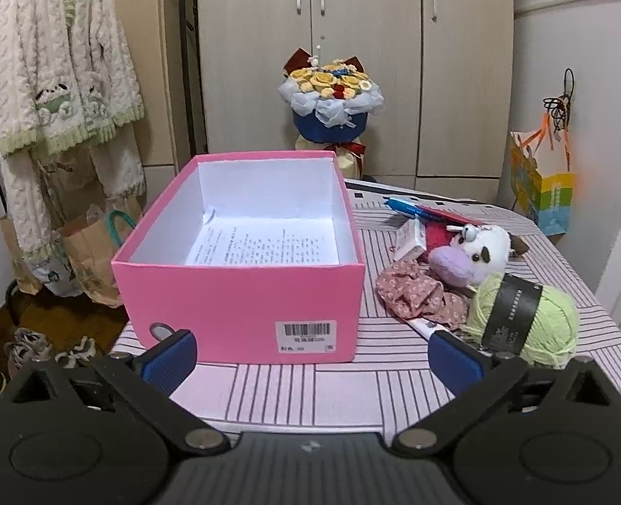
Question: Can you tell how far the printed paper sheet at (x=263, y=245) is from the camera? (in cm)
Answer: roughly 49.5 centimeters

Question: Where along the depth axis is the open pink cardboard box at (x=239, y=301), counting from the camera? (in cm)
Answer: roughly 28.3 centimeters

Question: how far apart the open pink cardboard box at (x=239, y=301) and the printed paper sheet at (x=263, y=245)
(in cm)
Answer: roughly 21.8 centimeters

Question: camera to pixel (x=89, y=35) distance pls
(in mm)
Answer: roughly 845 millimeters

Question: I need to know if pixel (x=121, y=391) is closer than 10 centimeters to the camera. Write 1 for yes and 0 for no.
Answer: 1

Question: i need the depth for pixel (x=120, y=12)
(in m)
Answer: roughly 0.970 meters

